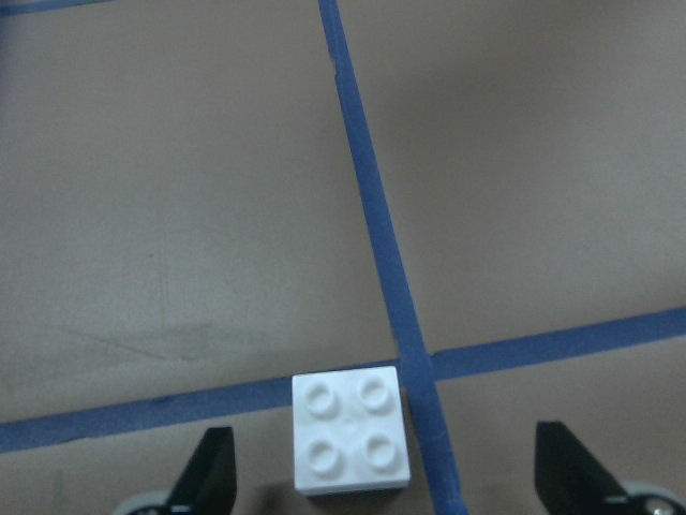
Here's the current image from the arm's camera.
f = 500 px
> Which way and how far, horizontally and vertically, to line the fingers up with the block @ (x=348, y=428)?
1.1 centimetres to the left and 1.1 centimetres up.
